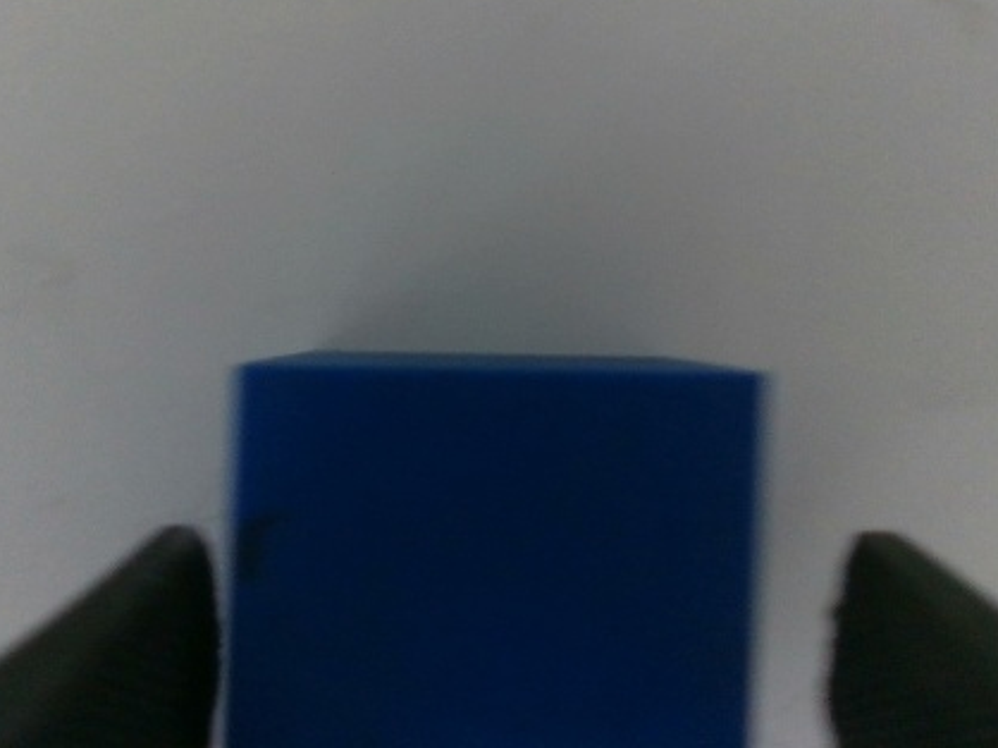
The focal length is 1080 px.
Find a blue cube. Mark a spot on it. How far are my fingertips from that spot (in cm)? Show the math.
Where the fingertips would meet: at (518, 614), depth ≈ 11.9 cm
Blue cube: at (497, 500), depth ≈ 9.9 cm
Ahead = object depth - fingertip depth = 9.9 - 11.9 = -2.0 cm
Right of the fingertips ≈ -0.3 cm
Down from the fingertips ≈ -1.6 cm
Total distance = √(ahead² + right² + down²) = √((-2.0)² + (-0.3)² + (-1.6)²) = 2.6 cm
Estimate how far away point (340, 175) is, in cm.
15.2
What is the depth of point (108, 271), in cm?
15.1
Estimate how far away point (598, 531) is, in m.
0.099
